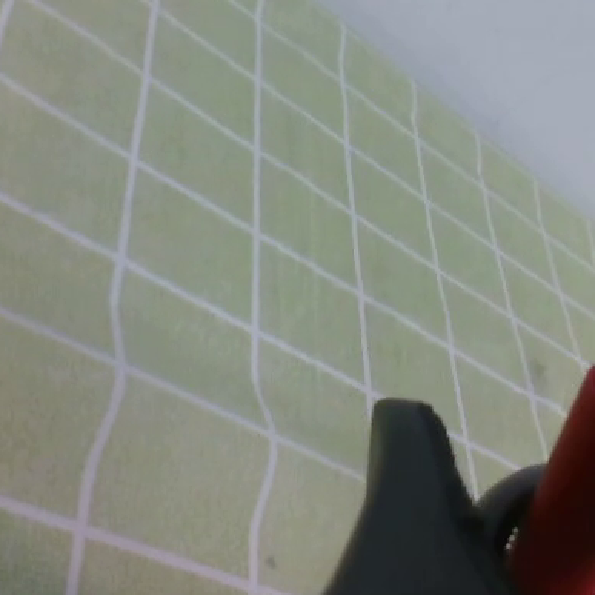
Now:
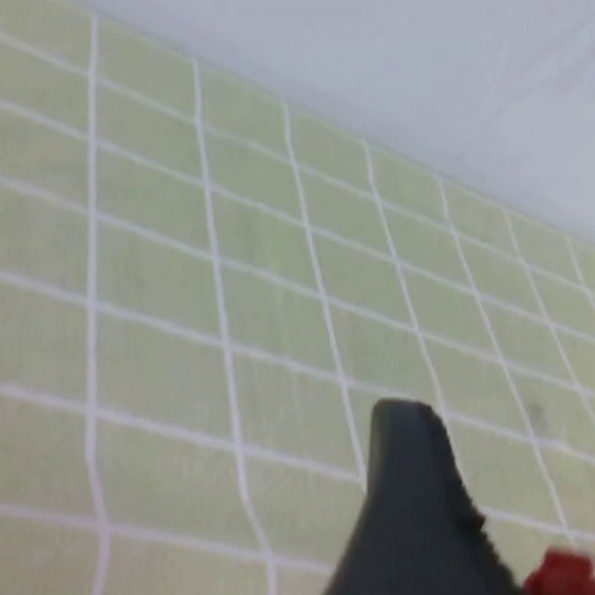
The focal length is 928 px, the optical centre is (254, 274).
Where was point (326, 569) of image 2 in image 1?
[323, 461]
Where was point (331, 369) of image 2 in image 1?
[351, 282]
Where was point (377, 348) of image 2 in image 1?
[398, 274]
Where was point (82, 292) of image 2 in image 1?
[125, 147]
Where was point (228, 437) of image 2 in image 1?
[246, 319]
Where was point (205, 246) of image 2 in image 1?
[248, 137]
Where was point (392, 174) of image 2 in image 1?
[434, 118]
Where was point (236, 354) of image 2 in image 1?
[264, 244]
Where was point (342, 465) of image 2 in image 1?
[350, 373]
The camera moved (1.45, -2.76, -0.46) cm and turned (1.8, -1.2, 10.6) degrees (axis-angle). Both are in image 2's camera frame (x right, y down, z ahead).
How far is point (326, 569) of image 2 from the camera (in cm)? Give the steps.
Same point in image 1: (323, 461)
Lens distortion: small
With the camera's turn undone = (323, 461) rotated by (-1.8, 1.2, -10.6) degrees = (379, 474)
Shift in y = 474 − 569 = -95 px
Pixels from centre = 474 − 274 = 200 px
Depth = (focal length × move down − pixels from centre × move ahead) / shift = (928 × (-2.76) − 200 × (-0.46)) / (-95) = (-2561.28 − (-92)) / (-95) = -2469.28 / (-95) = 26.0 cm
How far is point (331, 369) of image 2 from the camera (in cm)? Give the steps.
Same point in image 1: (351, 282)
Lens distortion: small
With the camera's turn undone = (351, 282) rotated by (-1.8, 1.2, -10.6) degrees = (373, 291)
Shift in y = 291 − 369 = -78 px
Pixels from centre = 291 − 274 = 17 px
Depth = (focal length × move down − pixels from centre × move ahead) / shift = (928 × (-2.76) − 17 × (-0.46)) / (-78) = (-2561.28 − (-7.82)) / (-78) = -2553.46 / (-78) = 32.7 cm
